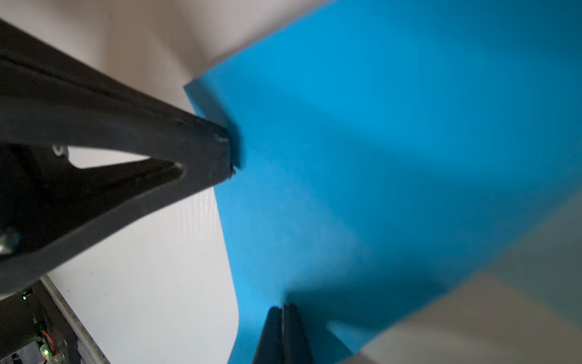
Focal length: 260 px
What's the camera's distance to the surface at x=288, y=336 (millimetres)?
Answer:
78 millimetres
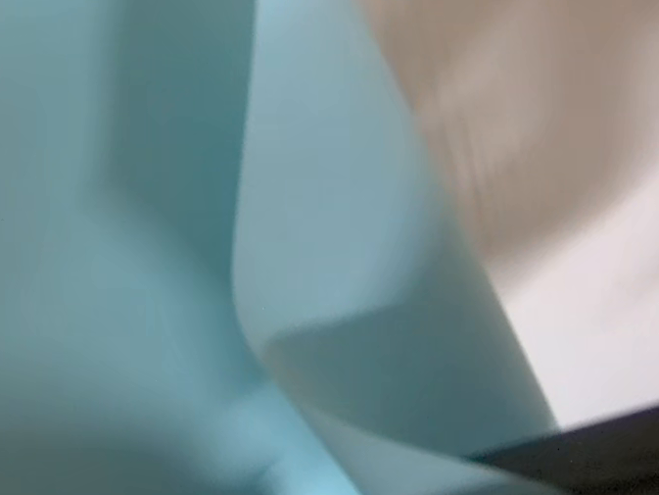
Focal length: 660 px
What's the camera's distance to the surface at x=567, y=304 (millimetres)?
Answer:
138 millimetres
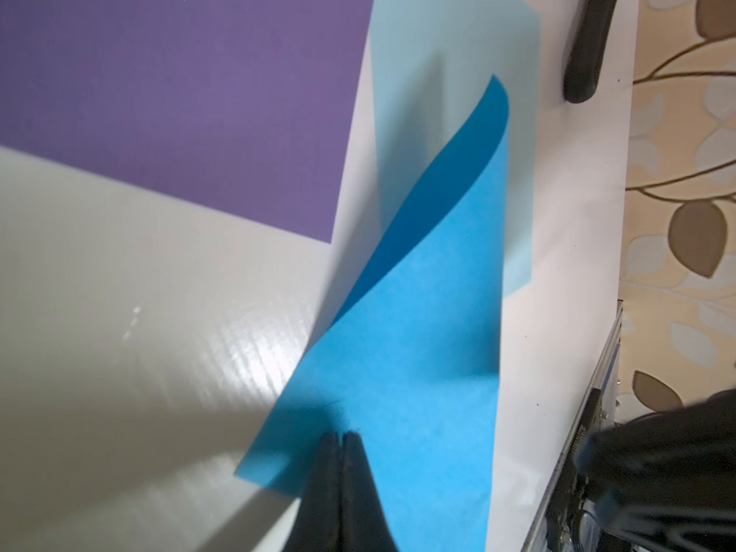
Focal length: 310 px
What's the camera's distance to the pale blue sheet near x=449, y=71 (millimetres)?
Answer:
119 millimetres
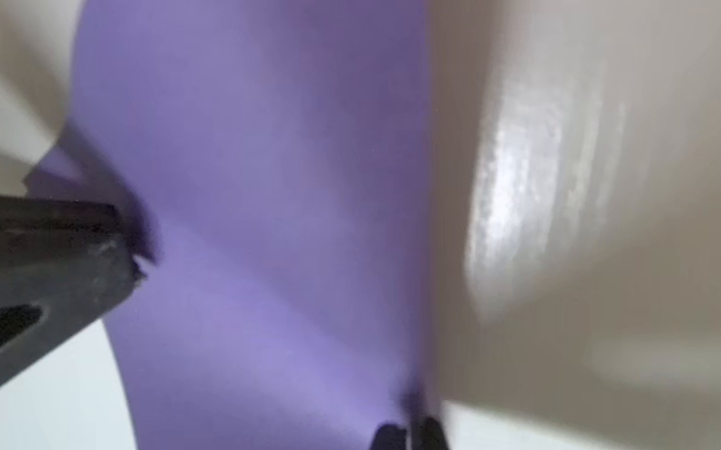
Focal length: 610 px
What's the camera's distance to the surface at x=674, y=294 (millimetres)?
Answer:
78 millimetres
